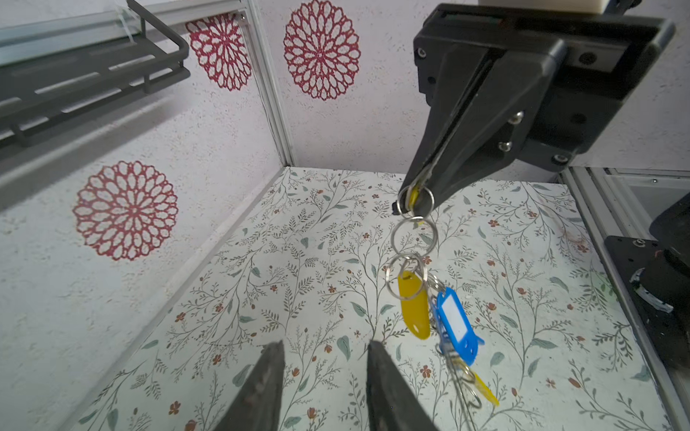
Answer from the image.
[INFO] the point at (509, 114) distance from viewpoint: 0.121 m
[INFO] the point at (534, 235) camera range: 0.490 m
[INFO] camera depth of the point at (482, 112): 0.122 m
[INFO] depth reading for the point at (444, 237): 0.511 m
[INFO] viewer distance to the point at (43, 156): 0.307 m
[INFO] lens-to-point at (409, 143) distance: 0.697 m
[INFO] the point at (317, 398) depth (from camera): 0.335 m
